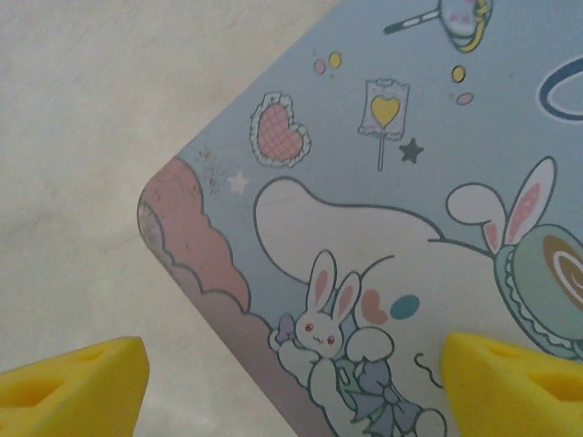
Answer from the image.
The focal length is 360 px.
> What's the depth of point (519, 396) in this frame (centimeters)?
It's 6.4 centimeters away.
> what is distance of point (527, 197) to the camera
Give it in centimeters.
8.6 centimeters.
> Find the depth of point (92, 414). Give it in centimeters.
The camera is 6.9 centimeters from point (92, 414).
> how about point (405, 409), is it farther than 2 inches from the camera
yep
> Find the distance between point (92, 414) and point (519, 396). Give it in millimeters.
Around 80 millimeters.
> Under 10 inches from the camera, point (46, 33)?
yep
